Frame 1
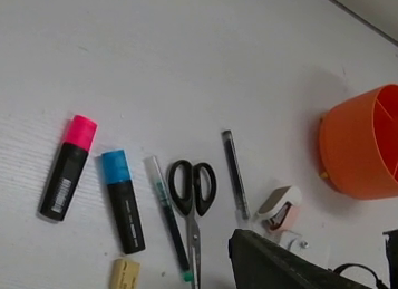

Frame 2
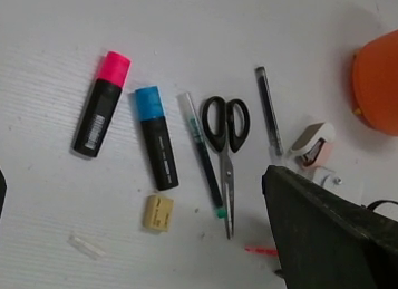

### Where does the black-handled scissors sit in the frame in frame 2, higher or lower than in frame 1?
Higher

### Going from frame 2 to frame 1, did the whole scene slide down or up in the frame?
Down

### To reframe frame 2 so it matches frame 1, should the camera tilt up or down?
Up

